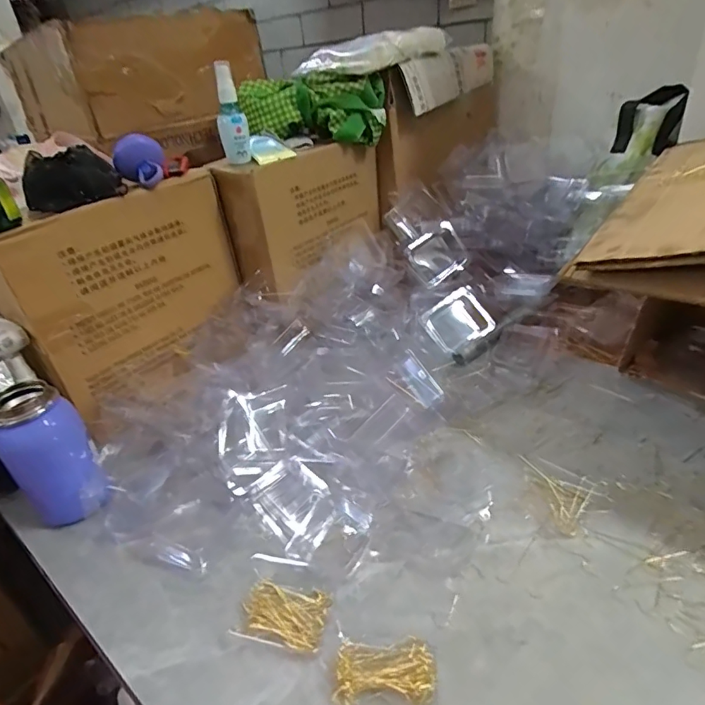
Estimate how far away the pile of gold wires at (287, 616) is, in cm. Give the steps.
Opposite edges: (242, 604), (325, 626)
True size ~ 6.8 cm
Size in pixels = sqrt((325 - 242)**2 + (626 - 604)**2) = 86 px
Focal length ~ 480 px
Depth = focal length * true size / size in pixels = 480 * 6.8 / 86 = 38.0 cm
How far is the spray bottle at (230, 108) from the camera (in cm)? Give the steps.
Opposite edges: (220, 60), (240, 165)
True size ~ 14.1 cm
Size in pixels = sqrt((240 - 220)**2 + (165 - 60)**2) = 107 px
Depth = focal length * true size / size in pixels = 480 * 14.1 / 107 = 63.3 cm
